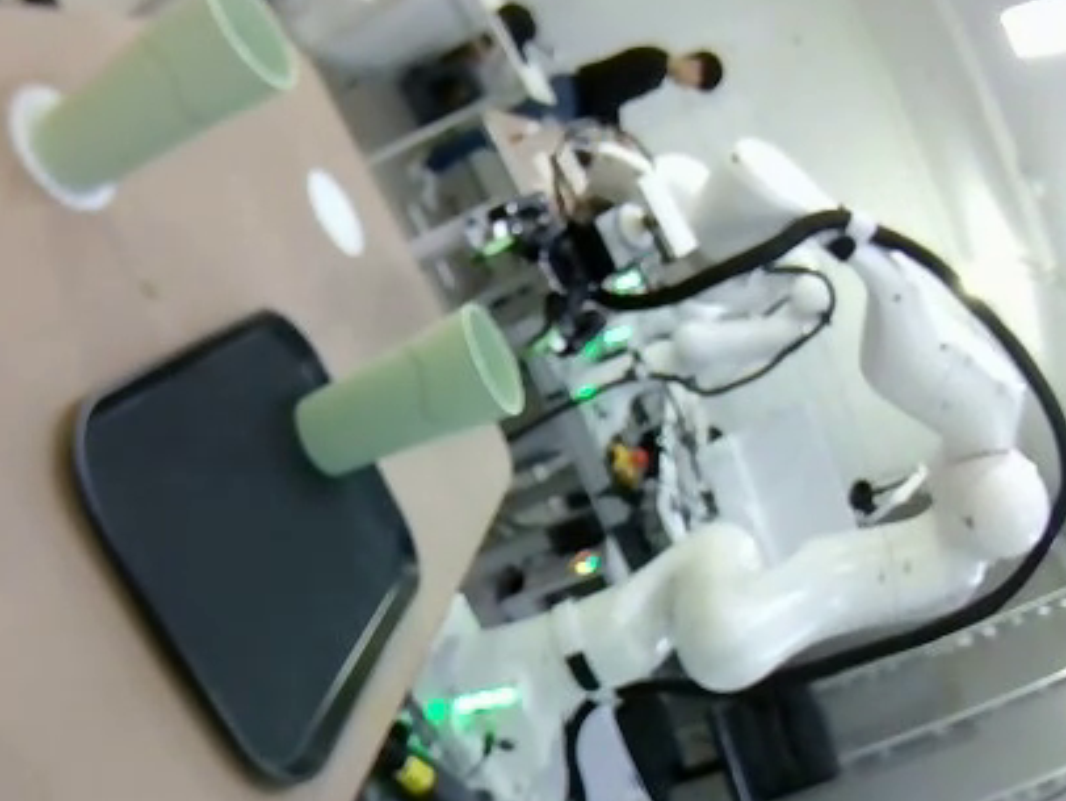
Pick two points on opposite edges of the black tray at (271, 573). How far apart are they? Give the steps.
Actual size ≈ 26.1 cm
Edges: (164, 364), (348, 712)
Size in pixels = √((348 - 164)² + (712 - 364)²) = 394 px
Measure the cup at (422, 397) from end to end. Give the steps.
Actual size ≈ 17.3 cm
Edges: (313, 460), (510, 348)
Size in pixels = √((510 - 313)² + (460 - 348)²) = 227 px
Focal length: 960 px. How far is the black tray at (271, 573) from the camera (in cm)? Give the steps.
Distance = focal length · actual size / size in pixels = 960 · 26.1 / 394 = 63.6 cm
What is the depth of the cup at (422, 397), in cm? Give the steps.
Distance = focal length · actual size / size in pixels = 960 · 17.3 / 227 = 73.2 cm
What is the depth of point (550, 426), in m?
2.538
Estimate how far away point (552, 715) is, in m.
1.120
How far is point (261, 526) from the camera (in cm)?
63.8
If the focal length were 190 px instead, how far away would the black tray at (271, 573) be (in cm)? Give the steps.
Distance = focal length · actual size / size in pixels = 190 · 26.1 / 394 = 12.6 cm
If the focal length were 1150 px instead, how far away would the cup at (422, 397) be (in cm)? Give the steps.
Distance = focal length · actual size / size in pixels = 1150 · 17.3 / 227 = 87.6 cm
